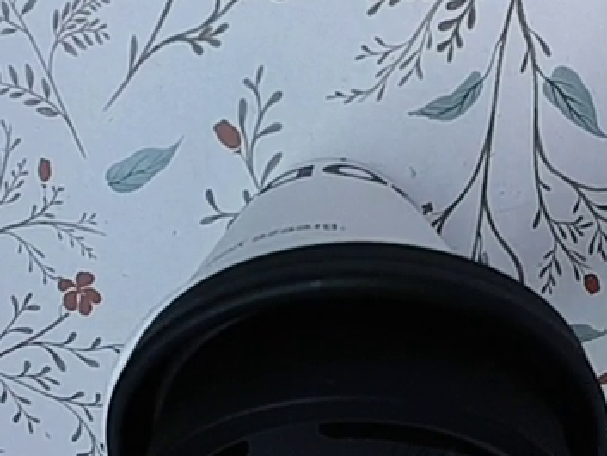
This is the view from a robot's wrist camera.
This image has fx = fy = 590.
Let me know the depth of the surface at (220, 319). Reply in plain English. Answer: 0.081 metres from the camera.
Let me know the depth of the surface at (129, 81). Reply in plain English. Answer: 0.188 metres from the camera.
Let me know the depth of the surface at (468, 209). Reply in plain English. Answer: 0.199 metres from the camera.
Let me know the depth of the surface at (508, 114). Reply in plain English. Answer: 0.188 metres from the camera.
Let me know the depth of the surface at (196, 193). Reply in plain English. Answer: 0.201 metres from the camera.
